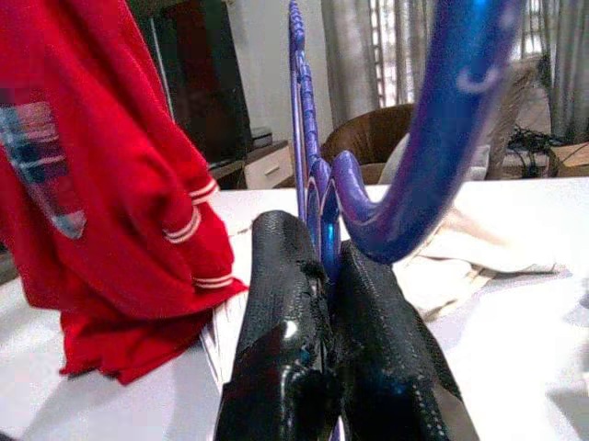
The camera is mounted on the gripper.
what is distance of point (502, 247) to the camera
Roughly 40.0 centimeters.
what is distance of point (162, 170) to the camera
Roughly 23.1 centimeters.
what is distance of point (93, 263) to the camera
Roughly 27.1 centimeters.
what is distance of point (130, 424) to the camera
Roughly 30.0 centimeters.
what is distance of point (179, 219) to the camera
Roughly 24.9 centimeters.
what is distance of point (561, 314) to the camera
Roughly 32.7 centimeters.
